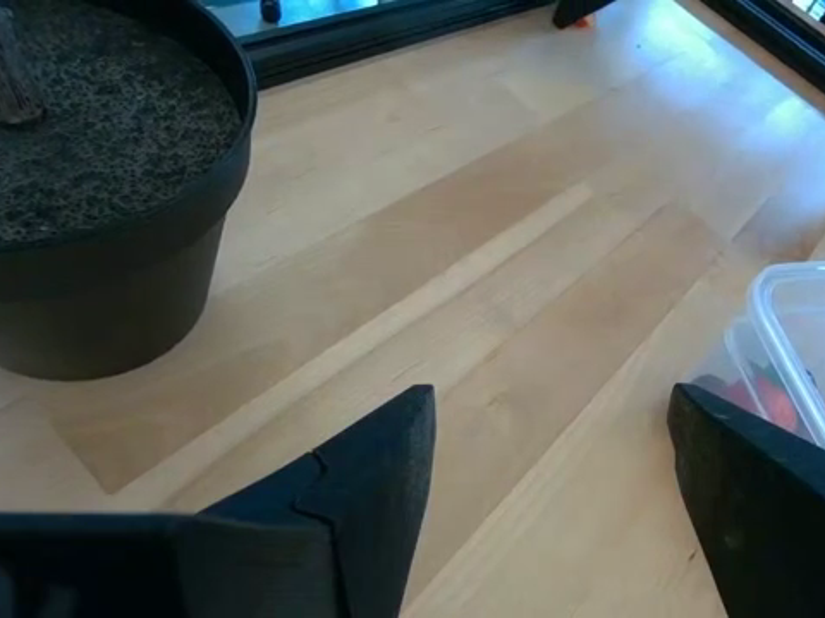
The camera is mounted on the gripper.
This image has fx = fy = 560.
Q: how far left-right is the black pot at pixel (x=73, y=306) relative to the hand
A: Something like 122 millimetres left.
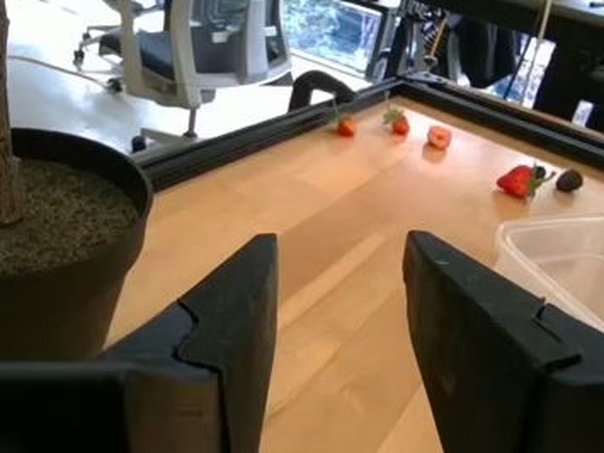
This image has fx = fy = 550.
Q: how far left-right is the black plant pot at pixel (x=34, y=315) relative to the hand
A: Something like 107 millimetres left.
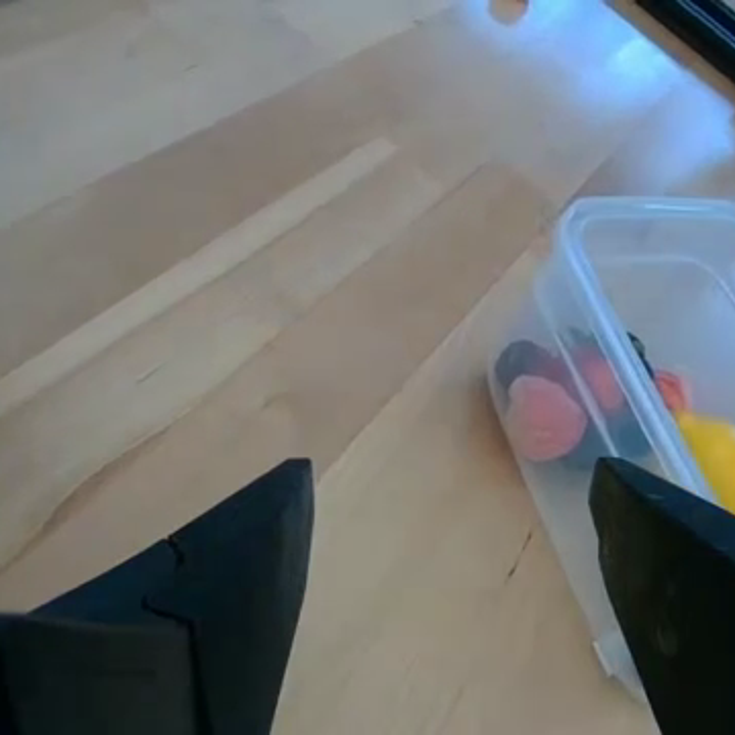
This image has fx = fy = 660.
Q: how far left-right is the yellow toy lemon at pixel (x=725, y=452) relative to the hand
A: Something like 128 millimetres right.
